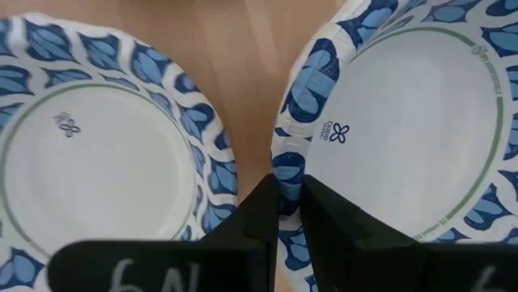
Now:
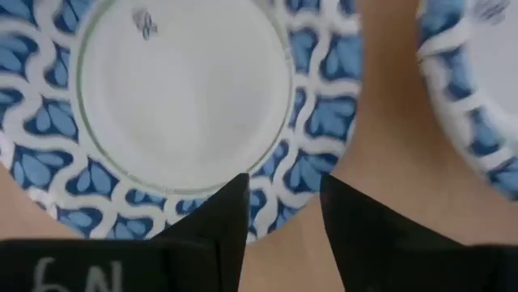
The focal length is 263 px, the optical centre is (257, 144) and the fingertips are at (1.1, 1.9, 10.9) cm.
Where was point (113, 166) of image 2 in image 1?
[37, 251]
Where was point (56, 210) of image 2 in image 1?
out of view
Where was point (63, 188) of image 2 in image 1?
out of view
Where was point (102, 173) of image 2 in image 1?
[26, 262]
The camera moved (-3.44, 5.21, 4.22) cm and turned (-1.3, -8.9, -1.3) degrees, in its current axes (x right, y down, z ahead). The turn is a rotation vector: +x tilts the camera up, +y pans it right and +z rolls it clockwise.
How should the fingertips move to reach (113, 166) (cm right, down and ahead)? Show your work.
Same point in image 1: (37, 251)
Lens distortion: small
Corrected for the turn = (37, 251) rotated by (1.3, 8.9, 1.3) degrees = (98, 229)
Parallax in y = 229 − 166 = 63 px
Pixels from centre = 229 − 144 = 85 px
Depth = (focal length × move down − pixels from centre × move ahead) ÷ parallax = (263 × 5.21 − 85 × 4.22) ÷ 63 = (1370.23 − 358.7) ÷ 63 = 1011.53 ÷ 63 = 16.1 cm
Right of the camera = (x − centre x) × depth ÷ focal length = (113 − 257) × 16.1 ÷ 263 = -8.8 cm
Down from the camera = (y − centre y) × depth ÷ focal length = (166 − 144) × 16.1 ÷ 263 = 1.3 cm
From the fingertips = (right, down, depth) − fingertips = (-8.8, 1.3, 16.1) − (1.1, 1.9, 10.9) = (-9.9, -0.6, 5.2) cm
Would the fingertips close on that exact spot? no
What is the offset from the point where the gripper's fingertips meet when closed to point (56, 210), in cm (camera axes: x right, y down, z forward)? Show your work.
Same point in image 1: out of view, so can't triangulate
Estimated depth ≈ 12.9 cm
Right of the camera ≈ -10.0 cm
Down from the camera ≈ 3.3 cm
From the fingertips = (right, down, depth) − fingertips = (-10.0, 3.3, 12.9) − (1.1, 1.9, 10.9) = (-11.1, 1.4, 2.0) cm
Would the fingertips close on that exact spot? no
